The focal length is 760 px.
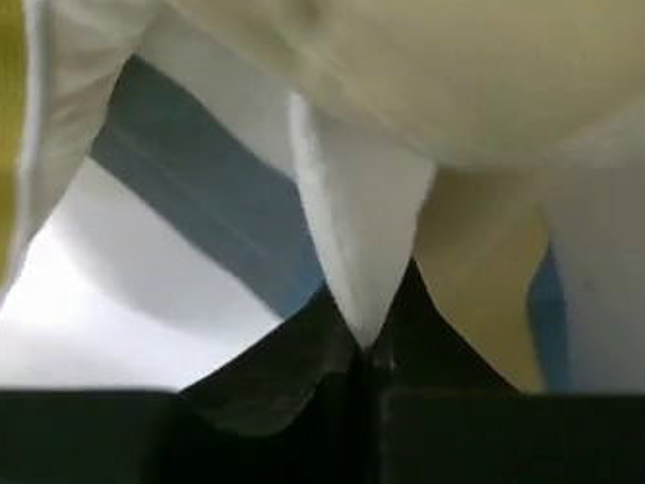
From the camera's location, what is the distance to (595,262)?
21.0cm

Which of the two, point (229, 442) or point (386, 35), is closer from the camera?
point (229, 442)

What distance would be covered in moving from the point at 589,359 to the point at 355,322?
0.15 metres

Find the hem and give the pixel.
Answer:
(355, 211)

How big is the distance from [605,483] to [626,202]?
181mm

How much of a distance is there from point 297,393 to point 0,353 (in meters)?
0.40

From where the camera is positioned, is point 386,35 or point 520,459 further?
point 386,35

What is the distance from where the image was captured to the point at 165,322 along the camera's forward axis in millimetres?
346

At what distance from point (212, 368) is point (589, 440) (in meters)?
0.32

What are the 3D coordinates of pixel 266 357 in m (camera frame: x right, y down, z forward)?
(-0.006, 0.013, 0.092)

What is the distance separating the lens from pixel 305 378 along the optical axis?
85 millimetres

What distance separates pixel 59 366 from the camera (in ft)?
1.34

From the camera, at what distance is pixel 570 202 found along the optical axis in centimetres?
19.8

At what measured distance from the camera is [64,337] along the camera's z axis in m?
0.40

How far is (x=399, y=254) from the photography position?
129 mm

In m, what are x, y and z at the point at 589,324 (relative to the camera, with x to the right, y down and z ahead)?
(0.080, 0.025, 0.222)

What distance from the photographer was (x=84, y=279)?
0.37 meters
